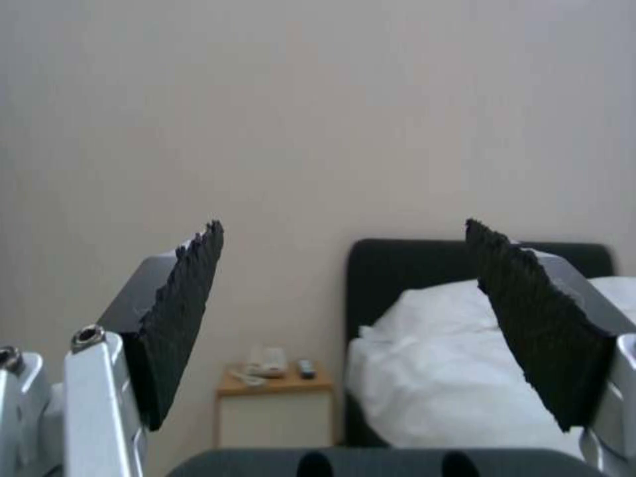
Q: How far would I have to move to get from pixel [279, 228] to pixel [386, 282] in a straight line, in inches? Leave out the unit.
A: 19.4
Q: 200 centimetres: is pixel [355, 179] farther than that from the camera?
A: No
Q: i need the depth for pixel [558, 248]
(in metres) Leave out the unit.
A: 1.507
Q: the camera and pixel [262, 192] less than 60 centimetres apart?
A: No
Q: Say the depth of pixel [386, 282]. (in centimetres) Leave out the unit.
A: 139.3
